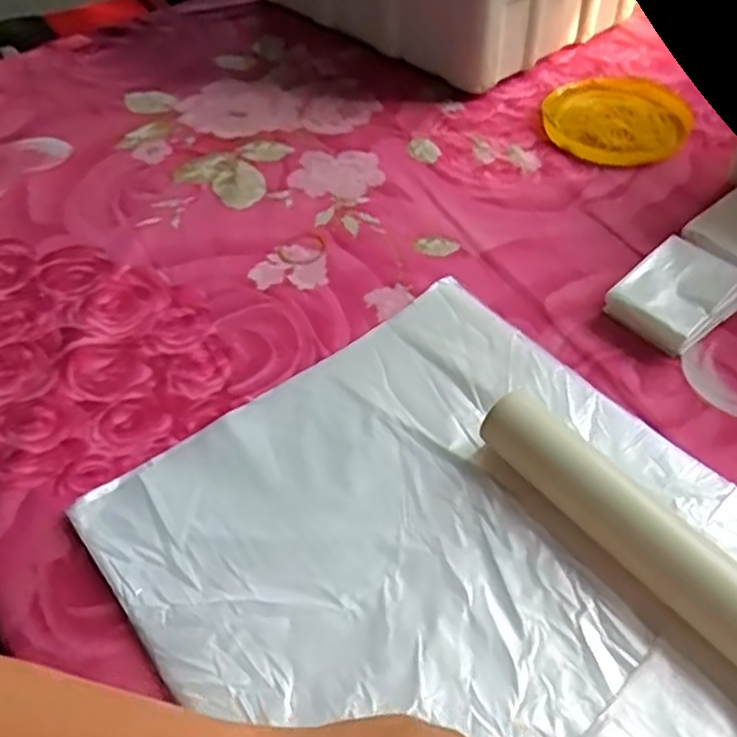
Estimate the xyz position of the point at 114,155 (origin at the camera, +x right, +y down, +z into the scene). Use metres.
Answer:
(-0.241, -0.202, 0.680)

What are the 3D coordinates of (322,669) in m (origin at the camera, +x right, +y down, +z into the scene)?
(-0.023, 0.151, 0.360)

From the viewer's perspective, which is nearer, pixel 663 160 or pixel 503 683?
pixel 503 683

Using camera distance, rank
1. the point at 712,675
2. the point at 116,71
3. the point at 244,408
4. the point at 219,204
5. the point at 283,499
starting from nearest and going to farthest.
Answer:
the point at 712,675, the point at 283,499, the point at 244,408, the point at 219,204, the point at 116,71

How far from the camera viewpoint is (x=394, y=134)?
0.687 metres

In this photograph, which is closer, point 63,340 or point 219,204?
point 63,340

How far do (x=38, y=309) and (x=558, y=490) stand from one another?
1.313ft

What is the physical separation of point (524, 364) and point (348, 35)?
52.9 centimetres

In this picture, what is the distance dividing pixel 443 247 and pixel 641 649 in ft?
1.097

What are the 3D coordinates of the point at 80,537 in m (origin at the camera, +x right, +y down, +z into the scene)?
(-0.166, 0.097, 0.414)

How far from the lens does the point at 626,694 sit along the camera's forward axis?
345 mm

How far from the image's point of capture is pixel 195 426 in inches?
18.51

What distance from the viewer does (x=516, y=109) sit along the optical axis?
27.61 inches

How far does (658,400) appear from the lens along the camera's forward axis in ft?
1.532

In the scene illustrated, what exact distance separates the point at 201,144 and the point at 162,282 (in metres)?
0.195

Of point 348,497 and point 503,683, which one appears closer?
point 503,683

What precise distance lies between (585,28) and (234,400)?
572mm

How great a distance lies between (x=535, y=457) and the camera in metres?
0.417

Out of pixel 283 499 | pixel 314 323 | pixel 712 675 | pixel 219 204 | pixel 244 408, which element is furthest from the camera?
pixel 219 204

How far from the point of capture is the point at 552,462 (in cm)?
41.4

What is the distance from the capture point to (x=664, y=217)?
1.947ft

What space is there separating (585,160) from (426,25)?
0.731 feet

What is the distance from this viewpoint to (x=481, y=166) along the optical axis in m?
0.649
